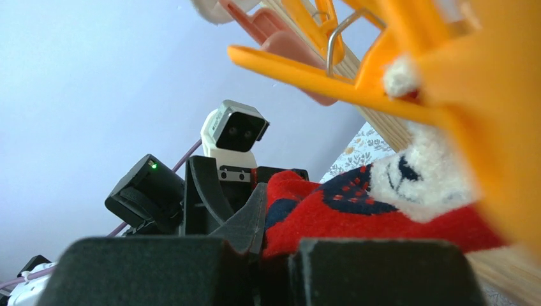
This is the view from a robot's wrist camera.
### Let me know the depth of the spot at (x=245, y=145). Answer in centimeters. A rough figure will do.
~28 cm

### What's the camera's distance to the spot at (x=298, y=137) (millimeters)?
~830 mm

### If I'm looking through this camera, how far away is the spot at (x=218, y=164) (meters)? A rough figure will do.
~0.26 m

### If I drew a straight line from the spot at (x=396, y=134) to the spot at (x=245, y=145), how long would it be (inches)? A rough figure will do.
~11 in

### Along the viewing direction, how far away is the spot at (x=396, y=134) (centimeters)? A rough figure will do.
~43 cm

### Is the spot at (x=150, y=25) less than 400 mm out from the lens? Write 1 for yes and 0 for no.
0

